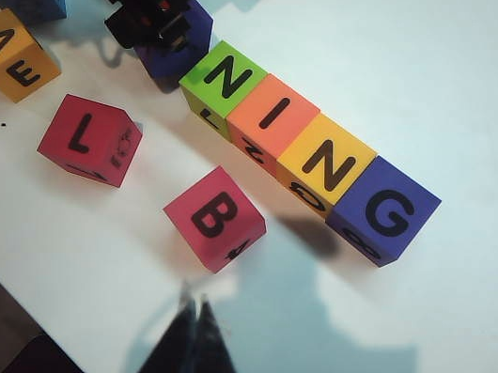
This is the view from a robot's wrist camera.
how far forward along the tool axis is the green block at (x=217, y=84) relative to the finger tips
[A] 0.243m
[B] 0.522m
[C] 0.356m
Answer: A
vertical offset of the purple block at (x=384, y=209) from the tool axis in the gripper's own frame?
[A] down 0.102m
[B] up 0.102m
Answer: A
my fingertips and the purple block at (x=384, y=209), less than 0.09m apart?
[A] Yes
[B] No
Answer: B
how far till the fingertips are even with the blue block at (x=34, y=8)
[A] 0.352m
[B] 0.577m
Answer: A
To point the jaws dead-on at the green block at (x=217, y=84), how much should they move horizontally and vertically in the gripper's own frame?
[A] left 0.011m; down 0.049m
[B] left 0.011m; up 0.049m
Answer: A
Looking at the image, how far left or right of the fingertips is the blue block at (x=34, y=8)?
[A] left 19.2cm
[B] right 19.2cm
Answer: A
